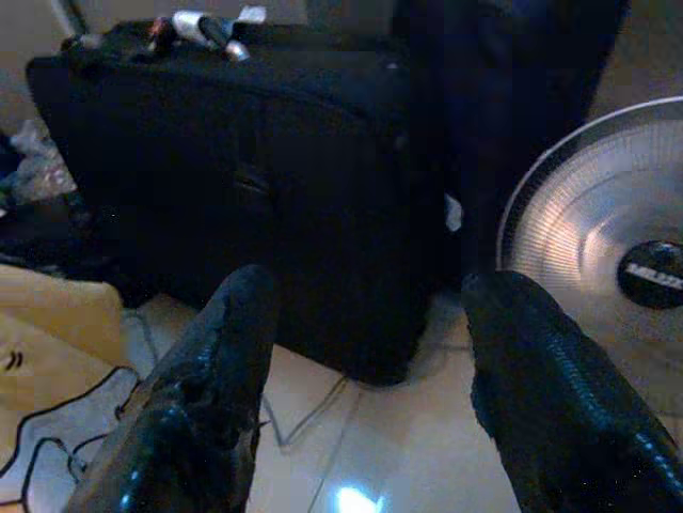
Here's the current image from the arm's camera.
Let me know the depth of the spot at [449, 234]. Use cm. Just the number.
76.5

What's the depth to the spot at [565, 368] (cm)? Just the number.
6.3

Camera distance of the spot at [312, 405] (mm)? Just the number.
832

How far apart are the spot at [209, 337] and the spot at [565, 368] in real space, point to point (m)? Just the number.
0.054

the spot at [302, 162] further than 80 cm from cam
no

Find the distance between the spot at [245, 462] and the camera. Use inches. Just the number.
2.6

